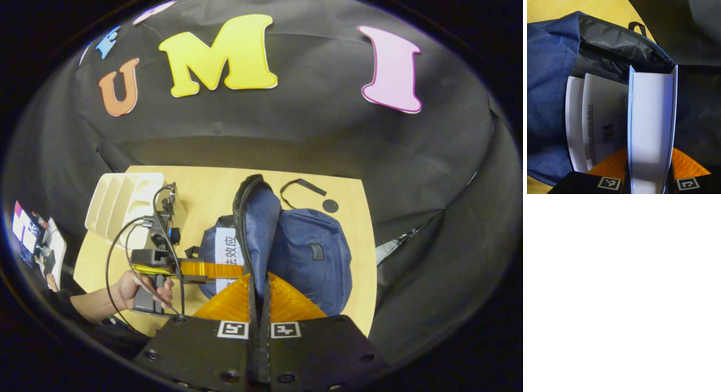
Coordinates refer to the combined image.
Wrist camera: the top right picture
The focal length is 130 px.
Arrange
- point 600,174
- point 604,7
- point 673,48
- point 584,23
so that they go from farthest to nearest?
point 673,48 > point 604,7 > point 584,23 > point 600,174

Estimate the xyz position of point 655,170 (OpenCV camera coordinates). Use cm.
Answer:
(2.5, 7.6, 9.1)

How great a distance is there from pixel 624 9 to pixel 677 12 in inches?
6.51

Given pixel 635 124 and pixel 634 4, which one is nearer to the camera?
pixel 635 124

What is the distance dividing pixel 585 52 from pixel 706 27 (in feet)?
1.234

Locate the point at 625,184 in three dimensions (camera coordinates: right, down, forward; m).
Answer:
(-0.004, 0.071, 0.068)

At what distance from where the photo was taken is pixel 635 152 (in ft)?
0.315

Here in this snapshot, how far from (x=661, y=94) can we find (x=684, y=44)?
15.81 inches

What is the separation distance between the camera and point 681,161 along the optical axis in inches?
3.54

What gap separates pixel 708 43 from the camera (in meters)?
0.317

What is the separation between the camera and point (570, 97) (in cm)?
15.3

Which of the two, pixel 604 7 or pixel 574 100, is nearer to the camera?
pixel 574 100

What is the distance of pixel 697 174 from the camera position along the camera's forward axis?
2.53 inches

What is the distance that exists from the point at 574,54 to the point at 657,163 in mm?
171

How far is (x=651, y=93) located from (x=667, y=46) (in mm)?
412

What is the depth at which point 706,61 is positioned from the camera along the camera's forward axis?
15.23 inches

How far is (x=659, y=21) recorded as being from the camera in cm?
33.1

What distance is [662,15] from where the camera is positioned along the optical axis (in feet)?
0.994

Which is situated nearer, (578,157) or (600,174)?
(600,174)

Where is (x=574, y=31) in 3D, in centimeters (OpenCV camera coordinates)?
(-6.7, -9.0, 12.4)

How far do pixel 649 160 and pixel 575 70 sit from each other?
0.507 feet

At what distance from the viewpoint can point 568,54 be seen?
0.140 metres

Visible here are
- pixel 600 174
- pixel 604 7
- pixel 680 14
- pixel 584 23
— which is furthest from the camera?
pixel 680 14
